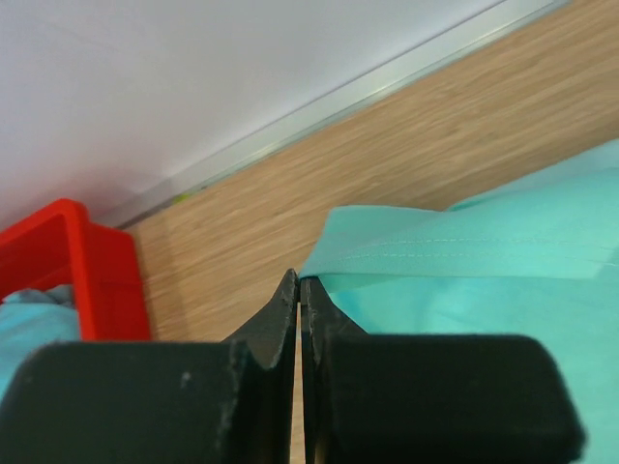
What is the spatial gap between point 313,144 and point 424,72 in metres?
0.107

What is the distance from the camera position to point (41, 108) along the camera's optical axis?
0.866 feet

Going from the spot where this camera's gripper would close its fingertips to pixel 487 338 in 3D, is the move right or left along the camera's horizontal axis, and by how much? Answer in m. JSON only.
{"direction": "right", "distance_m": 0.020}

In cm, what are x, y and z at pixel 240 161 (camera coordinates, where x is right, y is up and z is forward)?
(-6.8, 7.0, 36.8)

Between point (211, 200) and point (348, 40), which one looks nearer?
point (348, 40)

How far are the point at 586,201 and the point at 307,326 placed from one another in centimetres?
21.3

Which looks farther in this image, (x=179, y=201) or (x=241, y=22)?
(x=179, y=201)

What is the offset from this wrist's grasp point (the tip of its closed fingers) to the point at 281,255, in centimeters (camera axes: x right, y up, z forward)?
(-2.0, 0.0, 16.8)

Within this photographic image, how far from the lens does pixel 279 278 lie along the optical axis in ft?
1.031

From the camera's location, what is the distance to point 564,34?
0.267 meters

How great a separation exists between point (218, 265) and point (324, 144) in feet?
0.461

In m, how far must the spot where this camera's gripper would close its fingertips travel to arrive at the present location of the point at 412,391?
0.118

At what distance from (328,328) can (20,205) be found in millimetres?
392

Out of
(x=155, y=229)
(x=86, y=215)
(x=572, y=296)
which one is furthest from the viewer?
(x=155, y=229)

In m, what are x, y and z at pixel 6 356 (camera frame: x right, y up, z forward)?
(-0.245, -0.098, 0.303)

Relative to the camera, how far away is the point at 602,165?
0.770 feet

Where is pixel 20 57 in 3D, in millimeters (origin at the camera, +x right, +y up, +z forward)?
(-174, 106, 226)

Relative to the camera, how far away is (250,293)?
1.055 feet

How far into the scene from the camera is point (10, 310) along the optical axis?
0.341m

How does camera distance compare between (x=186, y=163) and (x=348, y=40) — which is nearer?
(x=348, y=40)

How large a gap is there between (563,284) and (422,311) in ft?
0.287

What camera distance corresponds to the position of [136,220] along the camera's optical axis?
1.328ft

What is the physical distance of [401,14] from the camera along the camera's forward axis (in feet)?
0.940

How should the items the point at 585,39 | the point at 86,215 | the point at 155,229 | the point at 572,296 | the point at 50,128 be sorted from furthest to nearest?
the point at 155,229
the point at 86,215
the point at 50,128
the point at 585,39
the point at 572,296

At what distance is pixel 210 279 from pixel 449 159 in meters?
0.222

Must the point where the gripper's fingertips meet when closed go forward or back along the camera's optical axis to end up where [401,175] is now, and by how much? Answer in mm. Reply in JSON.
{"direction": "forward", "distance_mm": 143}

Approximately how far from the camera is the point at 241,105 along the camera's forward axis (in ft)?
1.075
